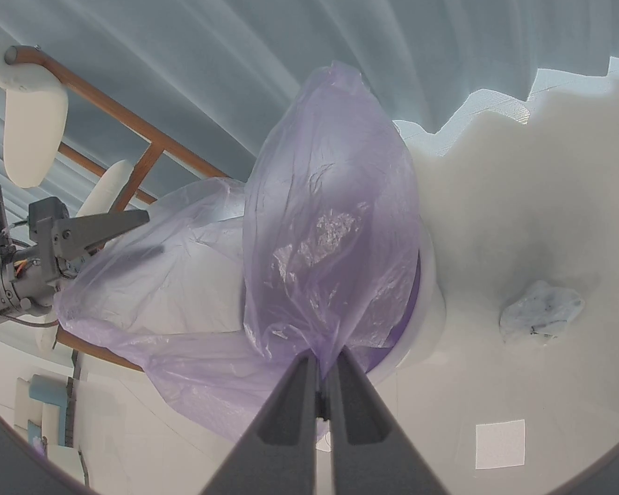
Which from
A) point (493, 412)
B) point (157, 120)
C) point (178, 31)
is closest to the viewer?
point (493, 412)

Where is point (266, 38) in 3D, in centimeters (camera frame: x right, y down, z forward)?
(-7.9, -34.8, 31.9)

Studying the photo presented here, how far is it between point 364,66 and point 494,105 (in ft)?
1.03

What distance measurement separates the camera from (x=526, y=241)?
286 millimetres

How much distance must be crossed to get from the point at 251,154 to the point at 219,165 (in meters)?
0.08

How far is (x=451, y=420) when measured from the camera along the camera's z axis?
253 millimetres

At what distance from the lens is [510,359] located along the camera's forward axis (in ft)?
0.80

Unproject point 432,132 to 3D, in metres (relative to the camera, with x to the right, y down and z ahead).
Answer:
(0.263, -0.244, 0.444)

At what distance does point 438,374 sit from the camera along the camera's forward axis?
299mm

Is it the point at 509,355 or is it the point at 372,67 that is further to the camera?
the point at 372,67

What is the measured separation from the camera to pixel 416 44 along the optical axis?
0.985 feet

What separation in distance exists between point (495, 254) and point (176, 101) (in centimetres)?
65.7

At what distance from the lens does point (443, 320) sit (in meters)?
0.33

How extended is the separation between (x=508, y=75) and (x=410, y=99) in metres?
0.22

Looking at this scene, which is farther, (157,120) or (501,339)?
(157,120)

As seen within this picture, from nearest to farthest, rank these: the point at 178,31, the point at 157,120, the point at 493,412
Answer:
1. the point at 493,412
2. the point at 178,31
3. the point at 157,120

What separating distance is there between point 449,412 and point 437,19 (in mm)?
622

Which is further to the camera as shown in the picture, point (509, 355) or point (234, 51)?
point (234, 51)

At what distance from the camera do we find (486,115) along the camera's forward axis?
409 millimetres

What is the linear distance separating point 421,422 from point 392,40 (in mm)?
587

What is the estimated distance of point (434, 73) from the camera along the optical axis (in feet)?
1.15

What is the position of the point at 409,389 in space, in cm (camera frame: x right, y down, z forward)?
(14.3, 21.2, 31.3)

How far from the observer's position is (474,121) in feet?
1.40
